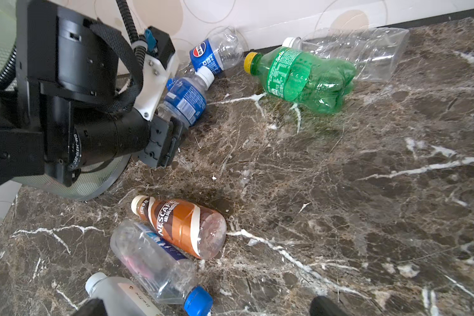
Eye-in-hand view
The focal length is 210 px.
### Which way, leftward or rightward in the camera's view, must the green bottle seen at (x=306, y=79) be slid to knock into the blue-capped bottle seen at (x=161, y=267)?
Leftward

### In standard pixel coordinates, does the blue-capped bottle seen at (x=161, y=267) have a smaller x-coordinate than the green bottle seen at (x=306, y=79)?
Yes

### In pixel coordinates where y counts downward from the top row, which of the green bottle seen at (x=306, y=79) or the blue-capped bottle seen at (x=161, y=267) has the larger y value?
The blue-capped bottle

